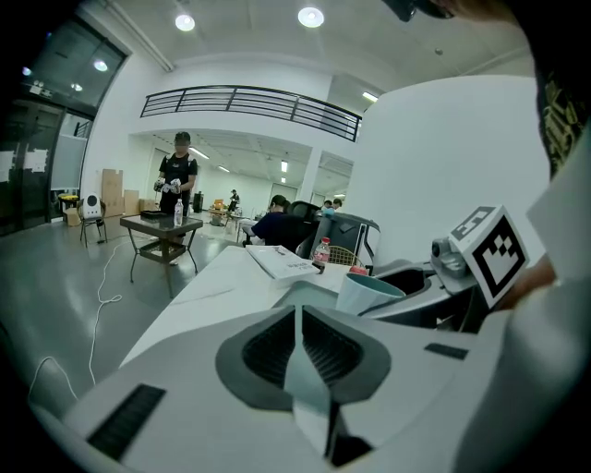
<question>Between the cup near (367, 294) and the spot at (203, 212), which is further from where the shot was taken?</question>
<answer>the spot at (203, 212)</answer>
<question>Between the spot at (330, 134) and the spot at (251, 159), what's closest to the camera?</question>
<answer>the spot at (330, 134)</answer>
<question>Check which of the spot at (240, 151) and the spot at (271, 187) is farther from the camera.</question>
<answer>the spot at (271, 187)</answer>
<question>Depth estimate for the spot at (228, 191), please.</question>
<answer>roughly 4.76 meters</answer>
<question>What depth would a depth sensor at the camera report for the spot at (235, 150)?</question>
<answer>roughly 3.64 meters</answer>
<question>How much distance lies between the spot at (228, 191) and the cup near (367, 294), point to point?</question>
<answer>roughly 5.58 meters</answer>
